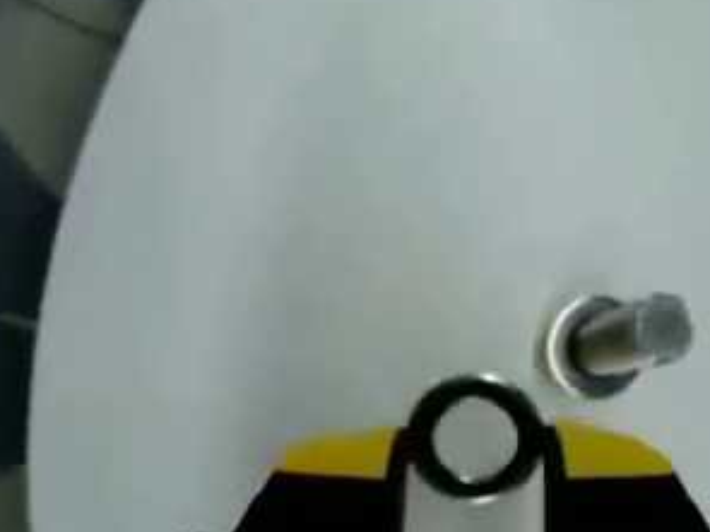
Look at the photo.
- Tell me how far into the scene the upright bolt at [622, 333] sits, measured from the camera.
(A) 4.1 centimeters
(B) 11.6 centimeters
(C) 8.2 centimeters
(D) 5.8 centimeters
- (B) 11.6 centimeters
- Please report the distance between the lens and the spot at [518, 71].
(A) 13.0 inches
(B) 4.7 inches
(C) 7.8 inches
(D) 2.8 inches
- (C) 7.8 inches
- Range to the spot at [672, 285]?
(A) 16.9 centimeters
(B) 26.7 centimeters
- (A) 16.9 centimeters
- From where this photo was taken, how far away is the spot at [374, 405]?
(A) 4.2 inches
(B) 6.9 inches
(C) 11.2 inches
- (B) 6.9 inches
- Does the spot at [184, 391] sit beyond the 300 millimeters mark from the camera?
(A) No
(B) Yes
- (A) No
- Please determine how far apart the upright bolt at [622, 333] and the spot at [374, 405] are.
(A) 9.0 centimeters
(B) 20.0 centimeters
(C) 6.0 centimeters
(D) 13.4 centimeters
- (A) 9.0 centimeters
